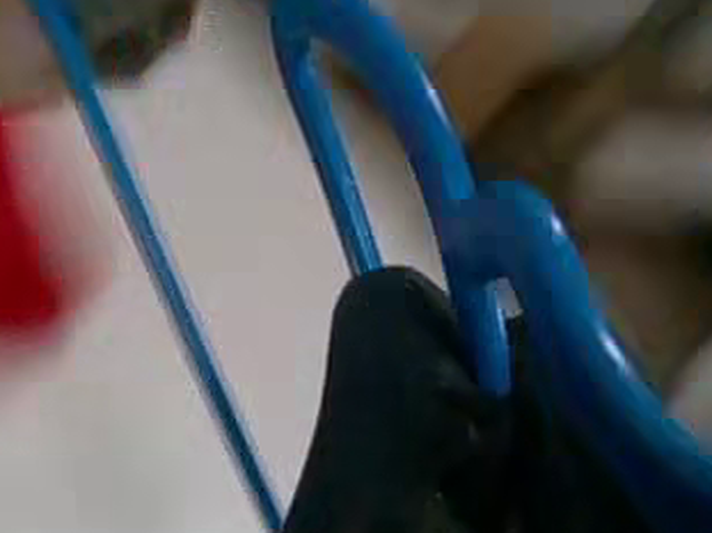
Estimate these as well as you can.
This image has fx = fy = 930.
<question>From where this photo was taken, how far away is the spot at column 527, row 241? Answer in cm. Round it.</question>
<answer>7</answer>
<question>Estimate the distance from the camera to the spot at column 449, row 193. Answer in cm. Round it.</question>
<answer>8</answer>
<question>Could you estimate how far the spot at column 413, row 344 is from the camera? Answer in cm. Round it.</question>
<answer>7</answer>
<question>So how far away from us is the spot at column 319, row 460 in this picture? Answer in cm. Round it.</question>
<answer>7</answer>
